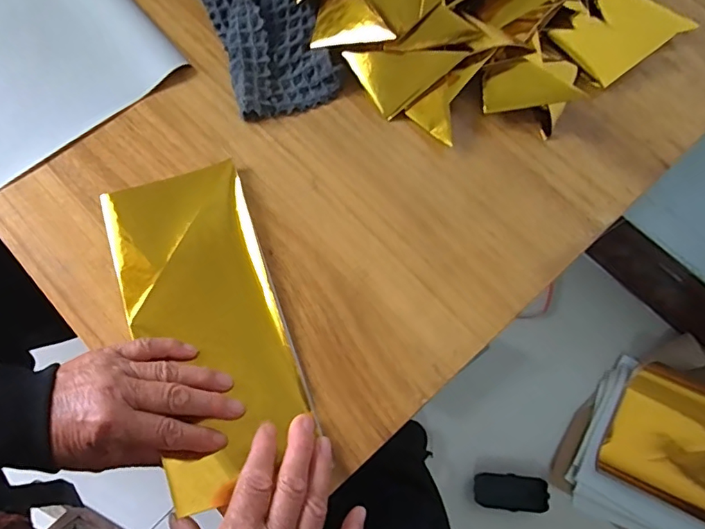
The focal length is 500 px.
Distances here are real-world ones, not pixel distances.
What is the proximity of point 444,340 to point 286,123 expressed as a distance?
0.220 meters

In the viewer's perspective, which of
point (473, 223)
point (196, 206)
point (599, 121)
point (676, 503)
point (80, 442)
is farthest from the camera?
point (676, 503)

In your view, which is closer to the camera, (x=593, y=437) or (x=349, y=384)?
(x=349, y=384)

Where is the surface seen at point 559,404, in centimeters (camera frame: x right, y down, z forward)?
(33.4, 23.4, 84.5)

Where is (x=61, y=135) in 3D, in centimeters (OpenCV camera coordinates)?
(-23.9, -10.5, 39.0)

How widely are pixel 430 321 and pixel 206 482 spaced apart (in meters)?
0.196

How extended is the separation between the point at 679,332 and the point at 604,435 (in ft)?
0.746

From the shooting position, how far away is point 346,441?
0.339m

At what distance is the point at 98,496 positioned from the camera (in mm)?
694

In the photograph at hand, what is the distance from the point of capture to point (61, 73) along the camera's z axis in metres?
0.414

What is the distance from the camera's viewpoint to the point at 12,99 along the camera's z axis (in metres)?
0.397

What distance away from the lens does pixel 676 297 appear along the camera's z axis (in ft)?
2.922

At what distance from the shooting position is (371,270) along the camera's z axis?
38.7 cm

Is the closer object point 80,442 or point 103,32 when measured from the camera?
point 80,442

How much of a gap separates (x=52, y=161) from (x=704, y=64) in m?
0.568

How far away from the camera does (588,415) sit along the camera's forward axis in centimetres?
84.0

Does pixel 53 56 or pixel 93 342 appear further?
pixel 53 56

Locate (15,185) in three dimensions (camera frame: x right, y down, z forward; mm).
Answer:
(-269, -63, 372)

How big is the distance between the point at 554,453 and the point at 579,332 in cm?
20.8

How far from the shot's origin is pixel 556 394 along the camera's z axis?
850 mm

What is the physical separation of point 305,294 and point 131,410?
0.149 meters

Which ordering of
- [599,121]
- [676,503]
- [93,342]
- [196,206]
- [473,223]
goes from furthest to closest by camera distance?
[676,503] → [599,121] → [473,223] → [196,206] → [93,342]

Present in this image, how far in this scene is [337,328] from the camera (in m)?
0.365
